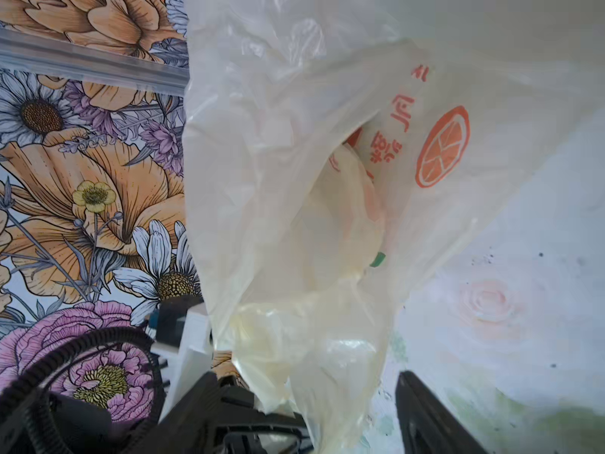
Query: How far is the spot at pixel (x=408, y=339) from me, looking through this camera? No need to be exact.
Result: approx. 27 centimetres
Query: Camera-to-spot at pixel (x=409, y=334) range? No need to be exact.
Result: approx. 27 centimetres
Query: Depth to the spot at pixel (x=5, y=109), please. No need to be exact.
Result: approx. 45 centimetres
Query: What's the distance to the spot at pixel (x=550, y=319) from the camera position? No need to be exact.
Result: approx. 17 centimetres
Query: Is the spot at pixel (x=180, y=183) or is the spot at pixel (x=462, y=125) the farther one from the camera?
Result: the spot at pixel (x=180, y=183)
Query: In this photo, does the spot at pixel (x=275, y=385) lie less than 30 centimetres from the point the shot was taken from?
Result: yes
